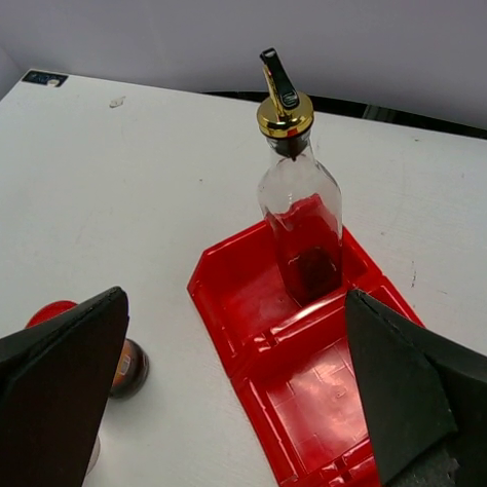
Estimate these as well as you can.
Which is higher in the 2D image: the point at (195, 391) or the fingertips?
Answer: the fingertips
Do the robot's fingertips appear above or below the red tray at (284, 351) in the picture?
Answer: above
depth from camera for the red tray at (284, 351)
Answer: 384 millimetres
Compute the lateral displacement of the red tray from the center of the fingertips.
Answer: right 35 millimetres
